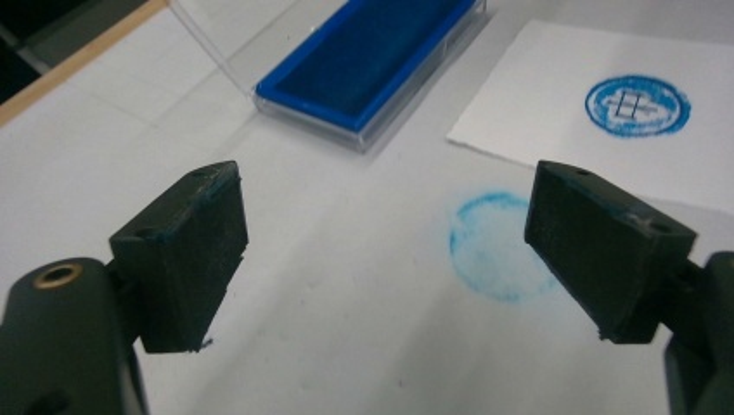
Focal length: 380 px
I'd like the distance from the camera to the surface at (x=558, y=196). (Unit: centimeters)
Depth: 9.1 cm.
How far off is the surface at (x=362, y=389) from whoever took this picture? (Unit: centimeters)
Roughly 13.6 cm from the viewpoint.
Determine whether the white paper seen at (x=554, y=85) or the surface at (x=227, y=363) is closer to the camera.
Looks like the surface at (x=227, y=363).
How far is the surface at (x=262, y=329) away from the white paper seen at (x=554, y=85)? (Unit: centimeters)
About 18.7 cm, straight-line.
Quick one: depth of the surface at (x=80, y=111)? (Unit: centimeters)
Estimated at 29.6 cm.
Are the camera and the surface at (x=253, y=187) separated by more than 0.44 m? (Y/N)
N
